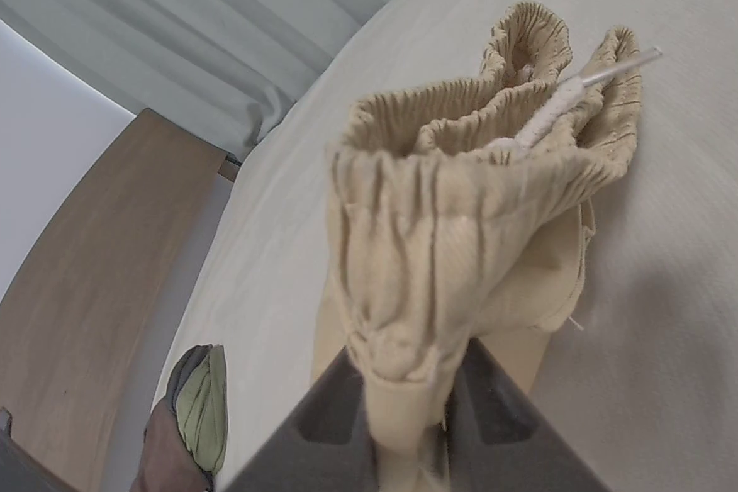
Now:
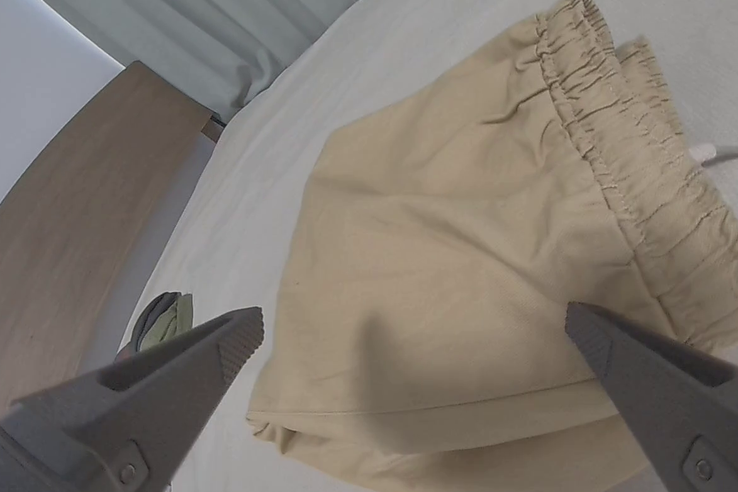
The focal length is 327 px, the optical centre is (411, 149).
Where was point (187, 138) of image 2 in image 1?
[203, 180]
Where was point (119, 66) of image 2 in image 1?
[130, 115]
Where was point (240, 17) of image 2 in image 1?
[244, 57]
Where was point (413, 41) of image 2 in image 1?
[423, 72]
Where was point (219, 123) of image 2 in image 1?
[235, 162]
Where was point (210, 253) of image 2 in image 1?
[238, 302]
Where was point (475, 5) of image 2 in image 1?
[483, 30]
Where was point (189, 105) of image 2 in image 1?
[203, 147]
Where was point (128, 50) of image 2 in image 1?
[136, 99]
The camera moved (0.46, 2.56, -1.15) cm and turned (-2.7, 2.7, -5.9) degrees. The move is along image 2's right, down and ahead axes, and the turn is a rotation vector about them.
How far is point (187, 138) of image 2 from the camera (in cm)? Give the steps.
Same point in image 1: (203, 180)
Lens distortion: too large to triangulate
Estimated depth ≈ 106.0 cm
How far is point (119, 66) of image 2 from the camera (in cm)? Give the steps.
Same point in image 1: (130, 115)
Lens distortion: too large to triangulate
Estimated depth ≈ 99.7 cm
